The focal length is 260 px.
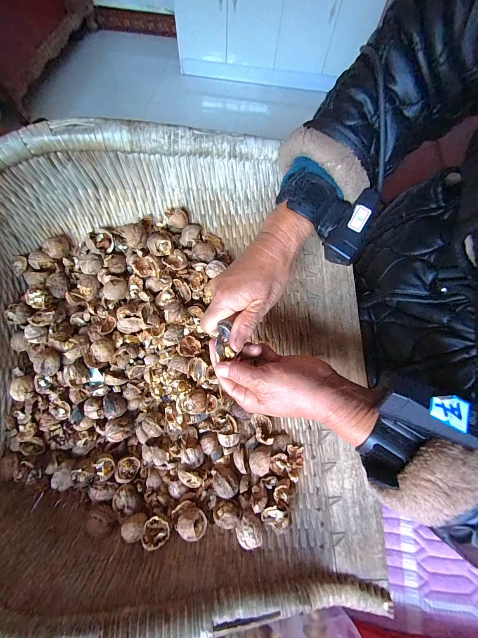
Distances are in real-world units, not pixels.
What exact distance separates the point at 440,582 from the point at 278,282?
1.562ft

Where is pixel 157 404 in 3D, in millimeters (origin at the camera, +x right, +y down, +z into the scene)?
(-121, 126, 382)

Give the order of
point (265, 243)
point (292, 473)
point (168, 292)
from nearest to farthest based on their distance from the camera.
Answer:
point (265, 243) < point (292, 473) < point (168, 292)

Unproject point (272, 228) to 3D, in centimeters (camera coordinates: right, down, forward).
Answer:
(3.3, -8.9, 26.4)

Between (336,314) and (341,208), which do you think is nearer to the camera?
(341,208)

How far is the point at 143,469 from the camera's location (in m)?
0.365

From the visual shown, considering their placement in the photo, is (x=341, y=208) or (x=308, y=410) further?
(x=341, y=208)

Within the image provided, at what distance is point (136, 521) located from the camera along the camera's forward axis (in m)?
0.314

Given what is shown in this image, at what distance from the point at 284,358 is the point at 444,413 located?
138 millimetres

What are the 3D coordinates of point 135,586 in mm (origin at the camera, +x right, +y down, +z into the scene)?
(-112, 290, 275)

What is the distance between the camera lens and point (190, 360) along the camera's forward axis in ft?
1.148

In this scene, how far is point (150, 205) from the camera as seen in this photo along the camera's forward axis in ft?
1.249

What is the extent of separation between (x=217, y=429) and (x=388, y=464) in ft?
0.668

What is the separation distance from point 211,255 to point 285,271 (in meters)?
0.133

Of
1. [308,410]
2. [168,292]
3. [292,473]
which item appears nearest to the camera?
[308,410]

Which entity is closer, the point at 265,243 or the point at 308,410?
the point at 308,410

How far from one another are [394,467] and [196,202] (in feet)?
1.225

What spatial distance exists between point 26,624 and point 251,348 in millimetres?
345

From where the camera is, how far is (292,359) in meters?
0.279

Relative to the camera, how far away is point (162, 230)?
373 mm

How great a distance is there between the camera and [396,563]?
0.369m

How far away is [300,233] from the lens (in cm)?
25.9

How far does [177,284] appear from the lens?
35.8 centimetres
